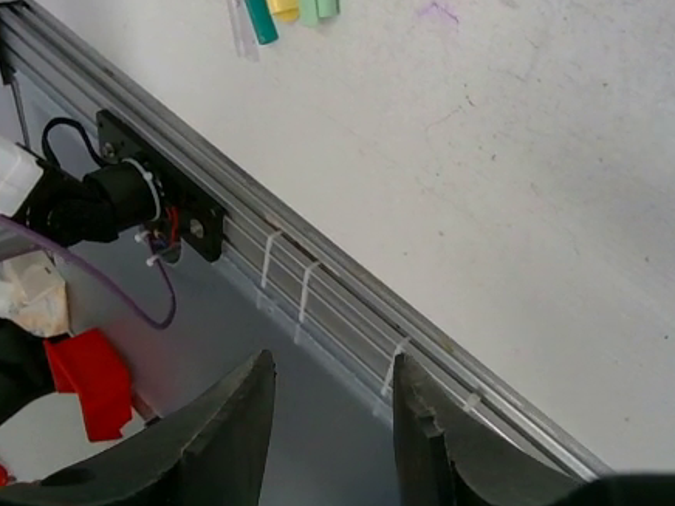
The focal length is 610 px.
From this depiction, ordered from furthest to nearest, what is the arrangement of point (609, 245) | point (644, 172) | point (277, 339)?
point (277, 339) → point (609, 245) → point (644, 172)

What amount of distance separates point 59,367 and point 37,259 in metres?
0.19

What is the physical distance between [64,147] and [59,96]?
0.232ft

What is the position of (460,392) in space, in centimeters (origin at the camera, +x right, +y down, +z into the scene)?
(9.0, 10.2, 43.3)

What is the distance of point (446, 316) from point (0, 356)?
1.86 meters

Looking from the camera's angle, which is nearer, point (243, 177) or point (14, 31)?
point (243, 177)

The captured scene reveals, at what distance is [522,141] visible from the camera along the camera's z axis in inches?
12.51

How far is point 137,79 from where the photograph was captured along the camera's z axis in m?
0.57

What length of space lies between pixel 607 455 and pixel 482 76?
236mm

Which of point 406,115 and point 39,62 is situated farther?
point 39,62

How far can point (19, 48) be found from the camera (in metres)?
0.74

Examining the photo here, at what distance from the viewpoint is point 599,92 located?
0.918 ft

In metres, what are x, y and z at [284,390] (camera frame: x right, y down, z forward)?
(-0.055, 0.143, 0.622)

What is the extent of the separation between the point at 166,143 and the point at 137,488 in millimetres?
566

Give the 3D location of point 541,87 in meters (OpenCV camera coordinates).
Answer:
(0.100, -0.081, 0.300)

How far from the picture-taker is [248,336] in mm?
629

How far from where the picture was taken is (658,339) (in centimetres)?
30.5

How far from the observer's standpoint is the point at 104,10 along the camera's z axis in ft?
1.85

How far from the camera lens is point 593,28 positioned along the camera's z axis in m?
0.27

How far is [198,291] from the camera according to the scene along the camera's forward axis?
0.67 metres

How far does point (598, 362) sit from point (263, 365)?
0.858 feet

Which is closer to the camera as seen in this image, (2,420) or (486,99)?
(486,99)

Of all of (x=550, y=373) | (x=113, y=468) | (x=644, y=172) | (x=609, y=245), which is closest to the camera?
(x=113, y=468)
